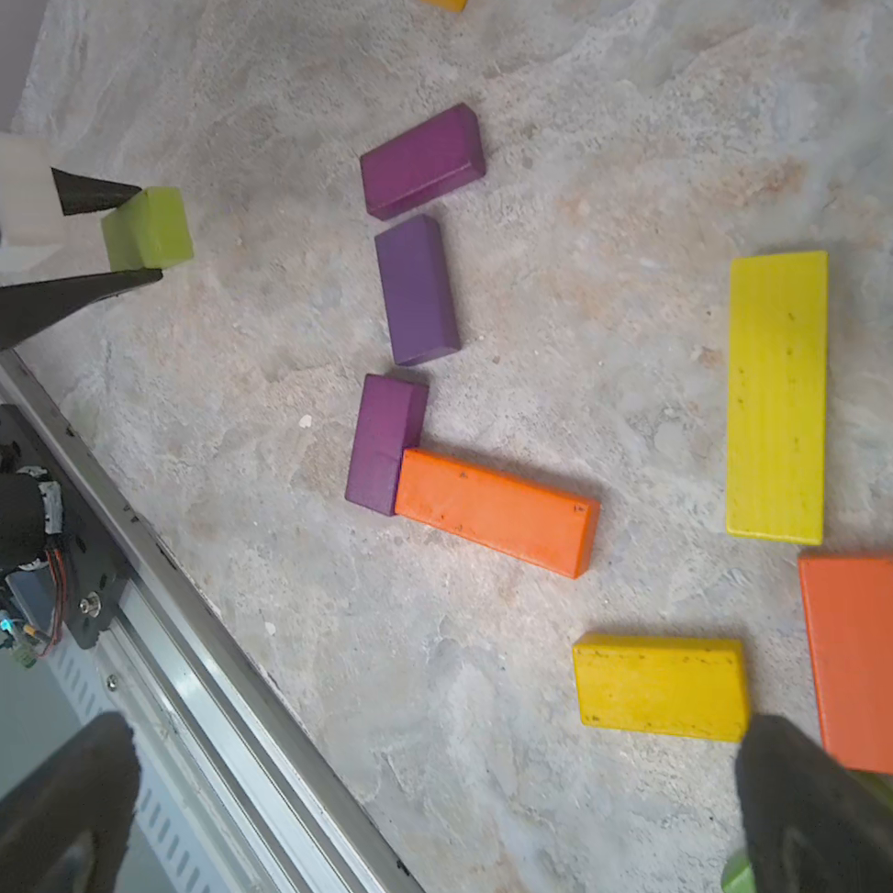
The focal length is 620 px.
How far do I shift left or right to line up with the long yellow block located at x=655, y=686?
7.9 cm to the right.
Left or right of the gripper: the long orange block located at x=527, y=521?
Confirmed: right.
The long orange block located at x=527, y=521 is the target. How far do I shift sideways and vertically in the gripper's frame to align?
You'd move 3.6 cm to the right and 7.3 cm down.
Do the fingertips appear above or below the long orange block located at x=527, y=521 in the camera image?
The fingertips appear below the long orange block located at x=527, y=521 in the camera image.
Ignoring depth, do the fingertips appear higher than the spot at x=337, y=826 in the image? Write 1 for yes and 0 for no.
1.
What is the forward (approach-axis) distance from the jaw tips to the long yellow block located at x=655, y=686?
About 9.5 cm, forward only.
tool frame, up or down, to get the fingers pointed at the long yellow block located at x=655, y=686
In the tool frame, pointing straight at the long yellow block located at x=655, y=686 requires the gripper to move down.
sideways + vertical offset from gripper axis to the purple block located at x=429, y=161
The sideways and vertical offset from the gripper's axis to the purple block located at x=429, y=161 is 0.6 cm to the left and 4.7 cm up.
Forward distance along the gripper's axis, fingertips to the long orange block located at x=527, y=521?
Still 14.3 cm.
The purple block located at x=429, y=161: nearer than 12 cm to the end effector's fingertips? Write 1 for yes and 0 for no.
0
